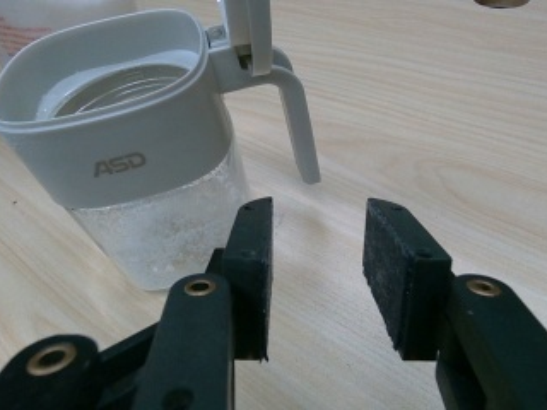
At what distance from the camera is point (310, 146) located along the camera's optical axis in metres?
0.182

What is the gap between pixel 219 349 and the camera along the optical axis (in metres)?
0.056

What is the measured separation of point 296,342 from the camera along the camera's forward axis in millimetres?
162

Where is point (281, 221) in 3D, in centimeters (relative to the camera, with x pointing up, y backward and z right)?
(-0.9, -20.8, 0.5)

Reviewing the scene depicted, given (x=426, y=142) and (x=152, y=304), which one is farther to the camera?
(x=426, y=142)

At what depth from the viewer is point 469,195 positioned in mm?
201

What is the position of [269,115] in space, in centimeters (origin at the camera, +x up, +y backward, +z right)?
(6.6, -27.5, -0.3)

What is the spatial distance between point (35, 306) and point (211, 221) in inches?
4.47

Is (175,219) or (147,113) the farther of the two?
(175,219)

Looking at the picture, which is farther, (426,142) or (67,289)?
(426,142)

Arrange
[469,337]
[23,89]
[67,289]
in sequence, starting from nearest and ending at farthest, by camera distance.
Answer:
[469,337] → [23,89] → [67,289]

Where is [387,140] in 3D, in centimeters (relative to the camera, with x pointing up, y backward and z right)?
(4.2, -23.9, 7.4)

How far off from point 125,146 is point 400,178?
15.6cm

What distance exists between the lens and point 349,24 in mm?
355

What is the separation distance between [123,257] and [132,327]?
0.040 meters

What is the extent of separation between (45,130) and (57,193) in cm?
2.9

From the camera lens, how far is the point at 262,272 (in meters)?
0.074

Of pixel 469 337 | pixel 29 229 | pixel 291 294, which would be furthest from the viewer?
pixel 29 229

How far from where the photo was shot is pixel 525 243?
17.6cm

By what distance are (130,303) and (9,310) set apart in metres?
0.066

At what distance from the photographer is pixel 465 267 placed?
0.566 ft

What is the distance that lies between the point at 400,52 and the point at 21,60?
0.895 ft

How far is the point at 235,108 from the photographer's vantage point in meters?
0.288
